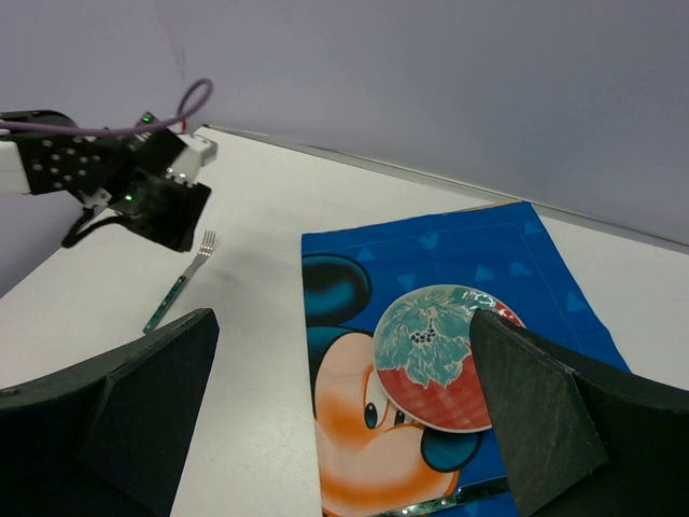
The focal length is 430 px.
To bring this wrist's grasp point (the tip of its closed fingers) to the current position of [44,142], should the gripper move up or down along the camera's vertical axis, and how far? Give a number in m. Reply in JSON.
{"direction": "up", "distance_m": 0.123}

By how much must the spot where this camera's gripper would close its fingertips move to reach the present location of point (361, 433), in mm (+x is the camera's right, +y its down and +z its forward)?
(26, 202, 386)

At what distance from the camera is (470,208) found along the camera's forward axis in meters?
0.764

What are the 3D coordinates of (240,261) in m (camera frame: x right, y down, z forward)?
(-0.175, 0.008, 0.745)

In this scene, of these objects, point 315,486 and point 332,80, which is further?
point 332,80

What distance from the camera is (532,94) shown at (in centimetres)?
63.6

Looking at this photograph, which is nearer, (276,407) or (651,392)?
(651,392)

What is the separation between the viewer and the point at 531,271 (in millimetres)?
660

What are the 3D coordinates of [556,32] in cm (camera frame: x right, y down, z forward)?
(28.8, -29.9, 56.0)

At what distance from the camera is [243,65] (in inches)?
34.50

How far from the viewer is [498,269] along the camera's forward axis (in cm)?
66.9

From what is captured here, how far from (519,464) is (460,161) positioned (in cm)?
74.3

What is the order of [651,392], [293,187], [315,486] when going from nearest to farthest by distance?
[651,392], [315,486], [293,187]

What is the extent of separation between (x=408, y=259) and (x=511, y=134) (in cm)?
26.9

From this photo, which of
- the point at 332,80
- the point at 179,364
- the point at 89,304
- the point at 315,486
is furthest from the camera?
the point at 332,80

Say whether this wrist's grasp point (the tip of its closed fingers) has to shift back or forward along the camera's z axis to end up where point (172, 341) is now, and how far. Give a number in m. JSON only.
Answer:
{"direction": "back", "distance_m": 0.037}

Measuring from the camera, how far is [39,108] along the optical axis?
0.751 metres

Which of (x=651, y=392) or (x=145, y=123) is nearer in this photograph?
(x=651, y=392)

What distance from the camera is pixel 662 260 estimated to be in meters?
0.653

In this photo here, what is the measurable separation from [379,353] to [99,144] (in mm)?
414

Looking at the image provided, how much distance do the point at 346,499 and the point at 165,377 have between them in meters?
0.458

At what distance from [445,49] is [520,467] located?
2.198 feet

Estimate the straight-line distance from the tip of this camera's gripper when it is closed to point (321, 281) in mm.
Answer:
548

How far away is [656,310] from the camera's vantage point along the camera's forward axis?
1.965 feet

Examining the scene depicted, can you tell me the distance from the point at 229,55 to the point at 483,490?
88.3cm

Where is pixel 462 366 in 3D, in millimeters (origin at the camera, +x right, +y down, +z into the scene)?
(163, 147, 567)

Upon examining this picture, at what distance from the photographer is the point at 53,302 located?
28.85 inches
